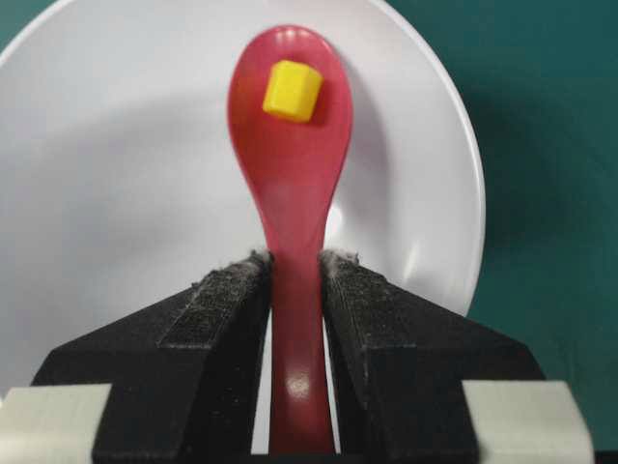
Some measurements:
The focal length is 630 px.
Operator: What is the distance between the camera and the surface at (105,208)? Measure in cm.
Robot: Roughly 21.7 cm from the viewpoint.
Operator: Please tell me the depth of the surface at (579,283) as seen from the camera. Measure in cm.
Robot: The depth is 22.6 cm.
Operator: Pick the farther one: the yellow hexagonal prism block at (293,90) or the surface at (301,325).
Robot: The yellow hexagonal prism block at (293,90), it's more distant.
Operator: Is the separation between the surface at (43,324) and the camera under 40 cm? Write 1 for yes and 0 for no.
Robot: 1
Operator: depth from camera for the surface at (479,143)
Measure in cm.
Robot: 23.4 cm from the camera.
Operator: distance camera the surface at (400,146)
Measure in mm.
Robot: Approximately 196 mm.
